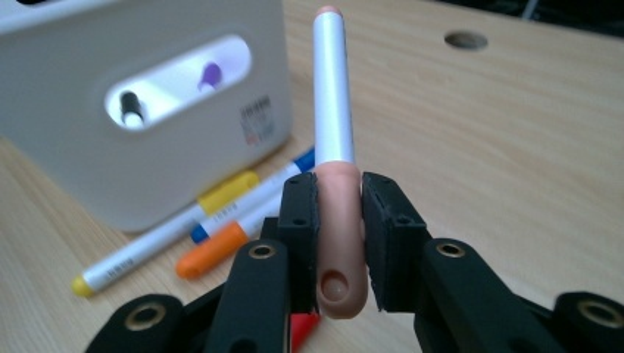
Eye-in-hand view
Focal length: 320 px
Estimate, in the real 3D scene, the distance from pixel (604, 289) to pixel (205, 138).
[1] 25.4 cm [2] 55.4 cm
=> 1
From the camera, how far is pixel (604, 289)?
[1] 29.1 cm [2] 18.5 cm
=> 2
distance from camera to pixel (377, 131)?
[1] 28.4 cm [2] 45.1 cm [3] 71.7 cm
=> 1
What's the distance between pixel (86, 36) and pixel (377, 131)?
[1] 38.2 cm [2] 21.6 cm
=> 2
In this image, is pixel (483, 184) over 50 cm away from the camera?
[1] No [2] Yes
=> 1
I want to know how far pixel (175, 206) is from the camera.
[1] 22.0 cm [2] 12.2 cm [3] 39.8 cm [4] 71.8 cm
=> 1
Which is closer to the camera if you compare pixel (86, 36) and pixel (205, 138)?
[1] pixel (86, 36) [2] pixel (205, 138)
=> 1
